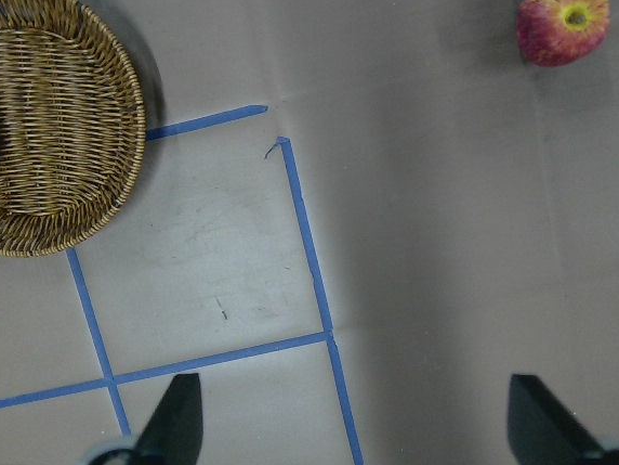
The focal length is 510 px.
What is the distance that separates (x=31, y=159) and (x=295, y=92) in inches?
10.32

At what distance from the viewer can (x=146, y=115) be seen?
0.480 meters

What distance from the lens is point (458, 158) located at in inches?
19.08

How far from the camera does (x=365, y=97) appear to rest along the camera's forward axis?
0.473m

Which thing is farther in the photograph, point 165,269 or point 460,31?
point 165,269

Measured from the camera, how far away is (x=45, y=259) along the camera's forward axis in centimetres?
51.2

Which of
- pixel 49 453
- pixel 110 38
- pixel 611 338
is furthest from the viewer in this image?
pixel 49 453

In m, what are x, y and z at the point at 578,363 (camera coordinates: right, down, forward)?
(0.280, 0.137, 0.528)

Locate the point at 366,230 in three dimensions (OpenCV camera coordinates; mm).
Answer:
(56, -2, 501)

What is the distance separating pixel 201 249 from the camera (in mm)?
508

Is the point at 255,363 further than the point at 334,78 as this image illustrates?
Yes

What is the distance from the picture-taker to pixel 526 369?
0.529 metres

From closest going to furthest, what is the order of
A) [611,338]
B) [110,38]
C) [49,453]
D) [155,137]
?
[110,38]
[155,137]
[611,338]
[49,453]

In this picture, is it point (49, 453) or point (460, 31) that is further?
point (49, 453)

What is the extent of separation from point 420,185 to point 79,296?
14.26 inches

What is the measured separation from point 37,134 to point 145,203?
11.9 centimetres

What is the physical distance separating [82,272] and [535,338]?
1.537 feet

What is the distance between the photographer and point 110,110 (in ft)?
1.558

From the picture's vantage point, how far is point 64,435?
55.3cm

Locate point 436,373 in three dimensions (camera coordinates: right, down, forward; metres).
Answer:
(0.133, 0.147, 0.531)

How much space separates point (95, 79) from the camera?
0.470 m

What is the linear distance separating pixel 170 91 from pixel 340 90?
0.526ft

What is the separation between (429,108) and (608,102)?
6.67 inches
